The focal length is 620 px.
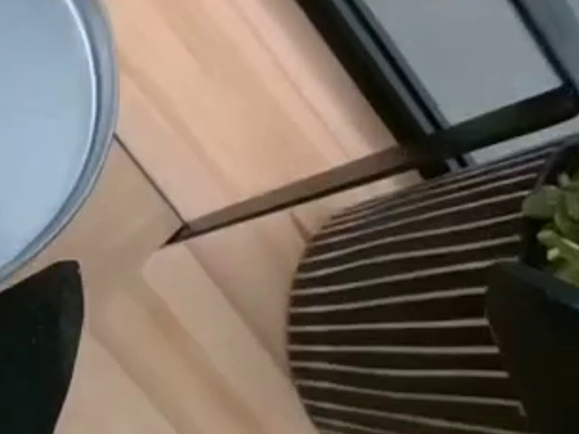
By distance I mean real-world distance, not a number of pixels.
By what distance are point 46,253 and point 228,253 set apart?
0.320 ft

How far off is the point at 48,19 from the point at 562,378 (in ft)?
0.29

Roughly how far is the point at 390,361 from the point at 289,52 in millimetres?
159

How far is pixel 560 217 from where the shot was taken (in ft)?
0.56

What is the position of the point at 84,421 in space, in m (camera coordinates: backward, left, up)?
(-0.214, 0.072, -0.072)

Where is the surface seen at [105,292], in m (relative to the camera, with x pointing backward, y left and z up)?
(-0.183, 0.056, -0.023)

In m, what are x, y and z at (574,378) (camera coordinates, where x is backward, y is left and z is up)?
(-0.088, -0.039, -0.022)

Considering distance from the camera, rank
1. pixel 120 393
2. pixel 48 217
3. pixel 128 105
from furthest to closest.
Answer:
pixel 128 105
pixel 120 393
pixel 48 217

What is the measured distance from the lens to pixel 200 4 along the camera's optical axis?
276 mm

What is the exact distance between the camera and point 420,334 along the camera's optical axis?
0.21 m

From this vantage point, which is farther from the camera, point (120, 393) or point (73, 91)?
point (120, 393)

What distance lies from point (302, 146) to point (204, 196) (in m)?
0.06

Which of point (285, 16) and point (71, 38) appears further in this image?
point (285, 16)

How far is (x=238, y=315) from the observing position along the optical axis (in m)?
0.26

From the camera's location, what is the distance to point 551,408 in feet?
0.31

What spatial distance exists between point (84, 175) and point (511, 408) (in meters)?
0.14

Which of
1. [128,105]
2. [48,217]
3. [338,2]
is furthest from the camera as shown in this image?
[338,2]

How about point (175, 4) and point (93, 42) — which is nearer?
point (93, 42)

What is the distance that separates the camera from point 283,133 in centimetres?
29.0

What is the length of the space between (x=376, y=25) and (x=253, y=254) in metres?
0.14

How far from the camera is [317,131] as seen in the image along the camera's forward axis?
0.30 meters

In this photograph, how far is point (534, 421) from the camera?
100 mm

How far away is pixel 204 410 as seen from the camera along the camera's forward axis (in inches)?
9.51
